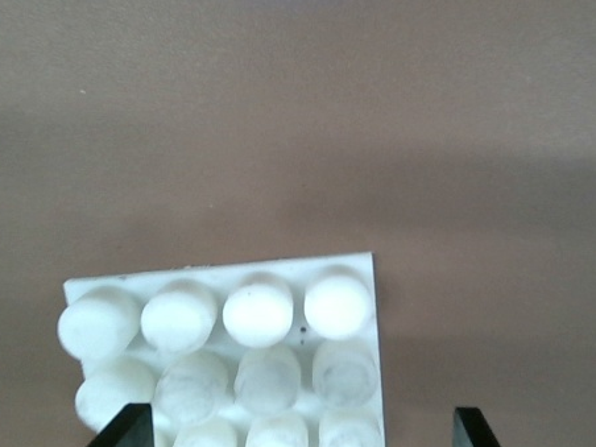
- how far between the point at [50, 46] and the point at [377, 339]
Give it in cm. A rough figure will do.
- approximately 18 cm
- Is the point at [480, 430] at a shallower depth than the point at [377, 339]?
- yes
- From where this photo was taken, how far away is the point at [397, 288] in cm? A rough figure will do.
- approximately 22 cm
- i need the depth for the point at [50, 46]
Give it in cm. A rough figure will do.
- approximately 20 cm
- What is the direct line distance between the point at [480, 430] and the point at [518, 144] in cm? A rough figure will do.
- approximately 12 cm
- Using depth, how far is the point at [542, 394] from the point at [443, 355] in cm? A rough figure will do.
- approximately 5 cm
